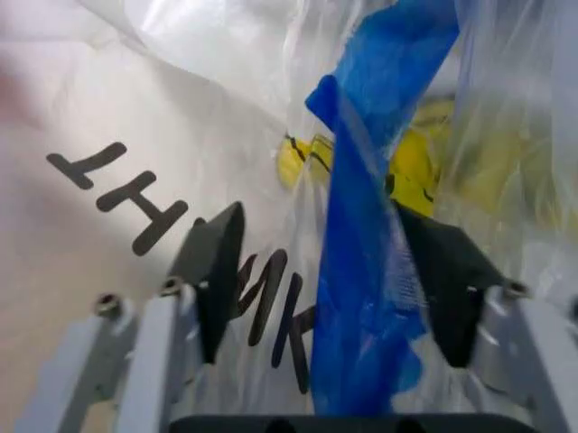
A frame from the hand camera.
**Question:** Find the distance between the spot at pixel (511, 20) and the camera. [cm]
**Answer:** The distance between the lens and the spot at pixel (511, 20) is 12.2 cm.

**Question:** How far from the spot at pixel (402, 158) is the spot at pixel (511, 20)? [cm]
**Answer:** Measured point to point, the spot at pixel (511, 20) and the spot at pixel (402, 158) are 6.5 cm apart.

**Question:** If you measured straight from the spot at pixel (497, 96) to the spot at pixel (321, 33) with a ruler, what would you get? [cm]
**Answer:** The estimated distance from the spot at pixel (321, 33) to the spot at pixel (497, 96) is 9.7 cm.

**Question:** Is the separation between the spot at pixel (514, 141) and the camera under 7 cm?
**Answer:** no

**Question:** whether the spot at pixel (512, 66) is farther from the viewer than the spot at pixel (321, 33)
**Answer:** no

